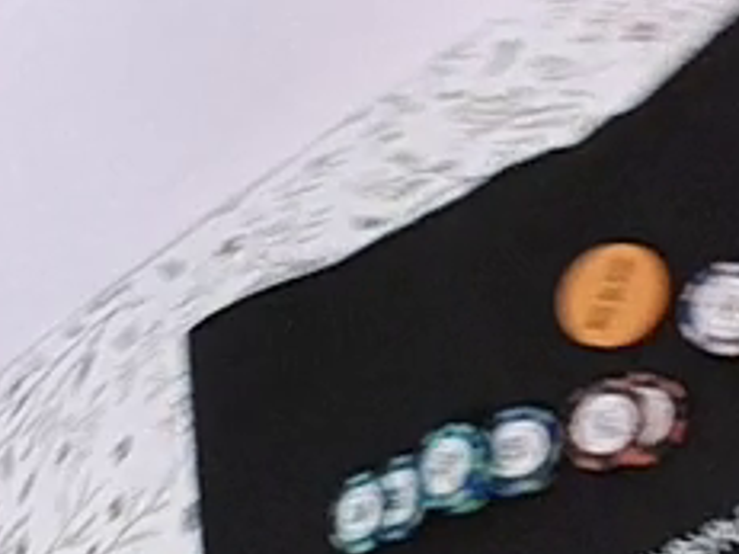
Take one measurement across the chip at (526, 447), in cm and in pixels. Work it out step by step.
Real span ≈ 3.9 cm
Endpoints: (526, 408), (526, 494)
Span in pixels = 494 − 408 = 86 px
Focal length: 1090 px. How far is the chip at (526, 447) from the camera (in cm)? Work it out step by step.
Depth = focal length × real span / span in pixels = 1090 × 3.9 / 86 = 49.4 cm
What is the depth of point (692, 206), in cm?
47.4
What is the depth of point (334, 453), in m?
0.542
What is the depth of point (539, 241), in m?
0.524
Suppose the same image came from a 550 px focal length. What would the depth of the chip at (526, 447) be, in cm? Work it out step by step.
Depth = focal length × real span / span in pixels = 550 × 3.9 / 86 = 24.9 cm
